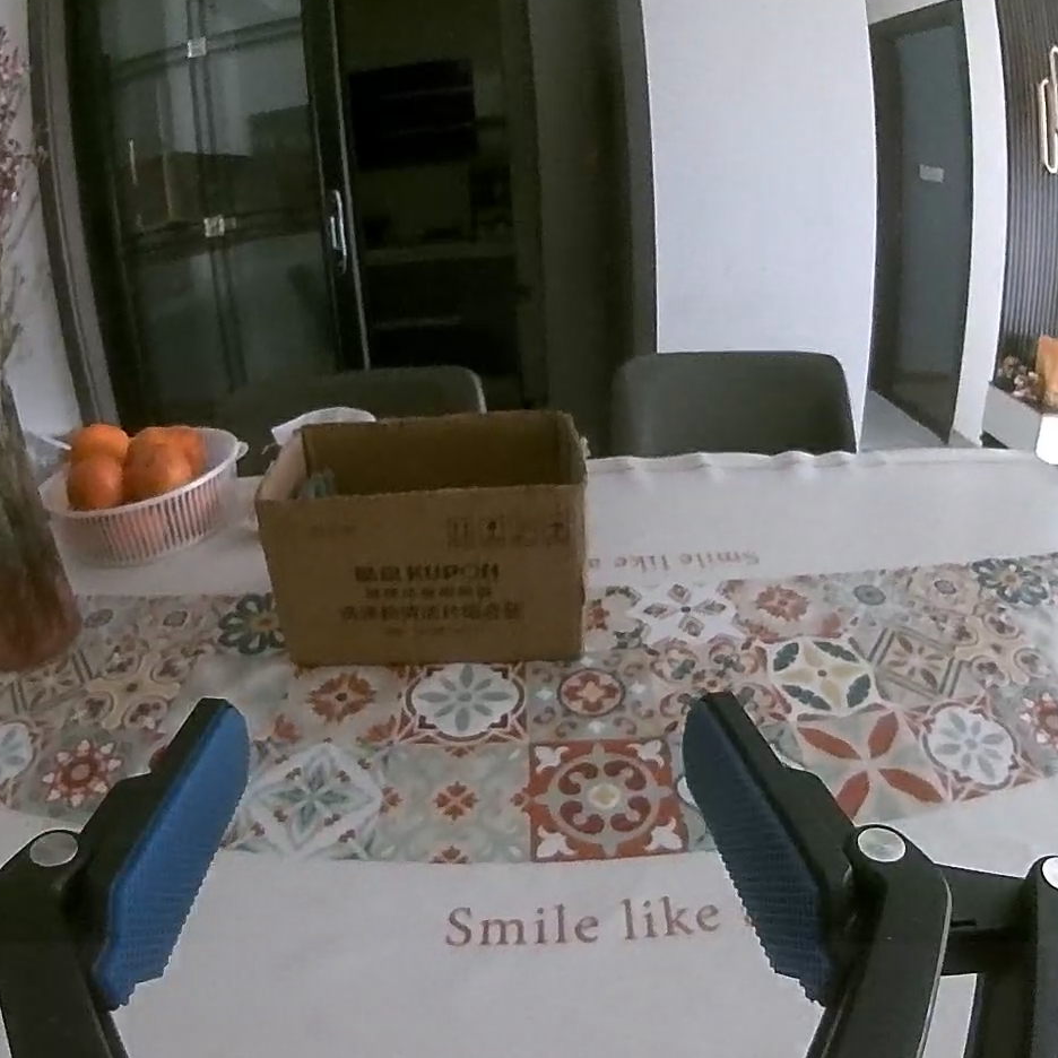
Prompt: With fingers that open to 30 cm, is the cardboard box at [427, 531] narrow enough for the gripper to close around it? Yes or no?
Response: Yes

Prompt: The fruit basket at [150, 511] stays where it is. Does the cardboard box at [427, 531] need to be moved left or right to reach it?
Response: left

Prompt: is the cardboard box at [427, 531] farther from the camera than the fruit basket at [150, 511] or closer? one word please
Response: closer

